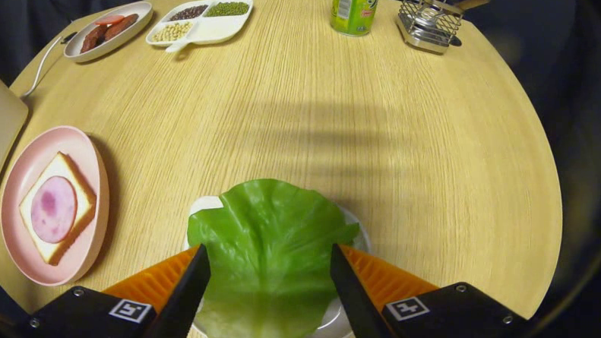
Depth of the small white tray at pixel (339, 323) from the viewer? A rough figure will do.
Roughly 147 millimetres.
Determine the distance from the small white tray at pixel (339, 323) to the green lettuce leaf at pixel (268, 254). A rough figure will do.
~86 millimetres
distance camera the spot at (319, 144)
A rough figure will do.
The camera is 223 millimetres from the spot at (319, 144).
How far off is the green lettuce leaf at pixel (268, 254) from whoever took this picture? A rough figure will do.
Close to 138 millimetres.
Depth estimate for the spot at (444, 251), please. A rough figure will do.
Depth: 183 millimetres.
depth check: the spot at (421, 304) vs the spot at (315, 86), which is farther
My answer is the spot at (315, 86).
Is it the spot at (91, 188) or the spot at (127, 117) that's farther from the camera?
The spot at (127, 117).
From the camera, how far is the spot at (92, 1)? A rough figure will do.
About 507 millimetres.
